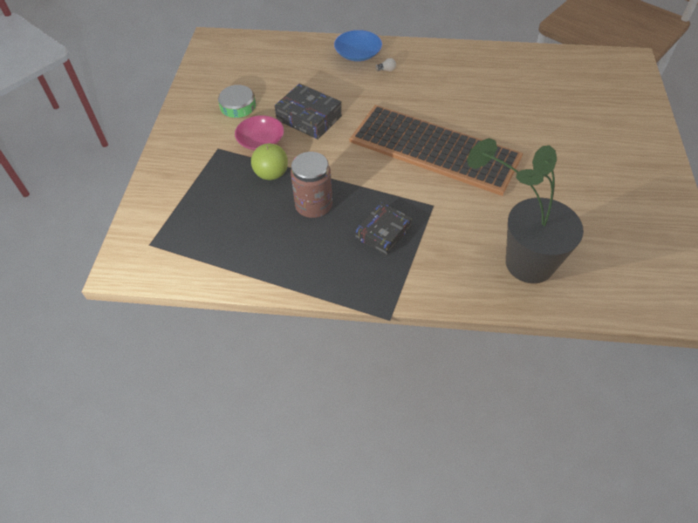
How much farther than the jar at column 311, row 184 is the bowl at column 258, row 132 from the camera? 0.23m.
Taking depth into account, what's the distance between the jar at column 311, row 184 and point column 299, row 145? ~0.24m
Estimate the camera's range to the can at column 236, row 101. Roughly 1.36m from the viewpoint.
How far apart are point column 636, row 265 and the can at column 236, row 101 in real space, point to point? Roughly 0.92m in a straight line.
Point column 636, row 265 and point column 410, row 121: which one is nearer to the camera? Point column 636, row 265, by the look of it.
Measure how much further back point column 299, row 145 is relative to point column 571, row 238. Close to 0.31m.
Point column 269, row 100 — depth? About 1.42m.
Depth reading at point column 376, row 133? The camera is 1.32m from point column 376, row 133.
